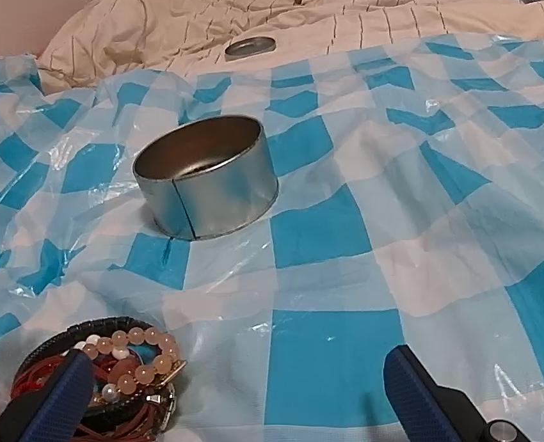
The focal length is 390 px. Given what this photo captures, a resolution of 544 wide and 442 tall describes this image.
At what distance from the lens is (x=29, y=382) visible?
147mm

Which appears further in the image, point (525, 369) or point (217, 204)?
point (217, 204)

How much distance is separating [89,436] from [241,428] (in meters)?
0.06

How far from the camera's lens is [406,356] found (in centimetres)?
10.4

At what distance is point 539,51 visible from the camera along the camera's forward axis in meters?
0.39

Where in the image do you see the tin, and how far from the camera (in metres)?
(205, 187), 0.249 metres

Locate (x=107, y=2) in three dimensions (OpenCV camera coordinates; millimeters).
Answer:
(-399, -563, 828)

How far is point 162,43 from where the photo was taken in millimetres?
848

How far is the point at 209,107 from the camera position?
460 millimetres

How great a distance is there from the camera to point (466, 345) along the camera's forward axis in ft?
0.47

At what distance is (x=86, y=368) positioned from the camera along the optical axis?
3.95 inches

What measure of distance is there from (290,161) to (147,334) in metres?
0.19

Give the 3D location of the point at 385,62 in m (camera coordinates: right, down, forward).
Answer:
(0.154, -0.212, 0.483)

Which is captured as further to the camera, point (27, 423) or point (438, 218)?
point (438, 218)

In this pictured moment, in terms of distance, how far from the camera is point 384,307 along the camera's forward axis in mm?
173

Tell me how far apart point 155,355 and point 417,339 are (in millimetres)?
114

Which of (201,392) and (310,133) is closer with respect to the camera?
(201,392)

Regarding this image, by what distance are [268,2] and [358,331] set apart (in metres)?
1.00
